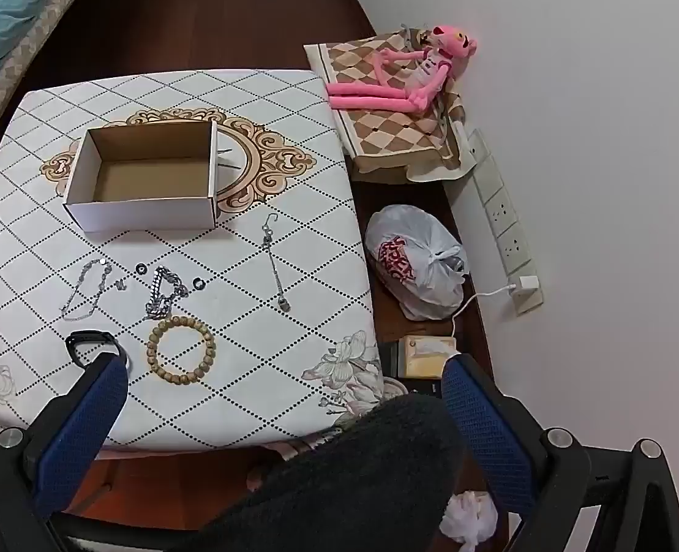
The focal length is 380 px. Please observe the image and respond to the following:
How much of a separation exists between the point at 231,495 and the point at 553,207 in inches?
34.48

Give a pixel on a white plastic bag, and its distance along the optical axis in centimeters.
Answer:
(418, 266), 80.3 centimeters

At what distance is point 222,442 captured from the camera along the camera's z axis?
0.360 metres

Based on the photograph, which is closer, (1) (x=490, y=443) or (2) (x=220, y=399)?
(1) (x=490, y=443)

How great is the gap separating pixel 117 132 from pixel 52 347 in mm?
285

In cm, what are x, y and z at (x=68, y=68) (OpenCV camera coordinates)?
(-103.6, -81.0, 102.4)

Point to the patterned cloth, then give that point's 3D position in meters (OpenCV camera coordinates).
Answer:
[29, 236], at (-0.409, -0.046, 0.376)

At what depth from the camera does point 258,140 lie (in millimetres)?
513

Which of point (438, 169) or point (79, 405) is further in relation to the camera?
point (438, 169)

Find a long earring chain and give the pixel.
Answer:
[274,261]

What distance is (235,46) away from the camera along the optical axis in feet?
4.028

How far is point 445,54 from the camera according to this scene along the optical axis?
2.644ft

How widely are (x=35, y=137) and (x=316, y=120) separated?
1.532 ft

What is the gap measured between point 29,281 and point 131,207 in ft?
0.590

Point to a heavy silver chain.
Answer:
(163, 292)

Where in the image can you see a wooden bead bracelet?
[181, 350]

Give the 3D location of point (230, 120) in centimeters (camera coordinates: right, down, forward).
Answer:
(-16.0, -23.3, 51.7)

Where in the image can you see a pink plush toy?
[403,77]

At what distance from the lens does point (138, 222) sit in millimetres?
402

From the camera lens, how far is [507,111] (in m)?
0.717

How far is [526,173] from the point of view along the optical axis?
700 millimetres

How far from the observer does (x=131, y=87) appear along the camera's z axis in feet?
1.654

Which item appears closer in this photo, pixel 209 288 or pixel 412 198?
pixel 209 288
